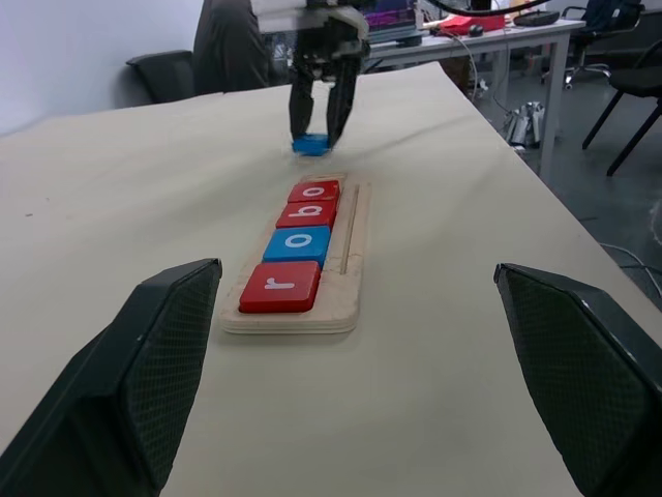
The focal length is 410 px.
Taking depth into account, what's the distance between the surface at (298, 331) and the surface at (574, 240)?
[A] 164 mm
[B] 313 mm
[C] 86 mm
A
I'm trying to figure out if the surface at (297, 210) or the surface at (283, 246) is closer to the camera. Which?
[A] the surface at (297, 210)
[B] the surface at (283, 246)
B
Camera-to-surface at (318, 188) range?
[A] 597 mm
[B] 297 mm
B
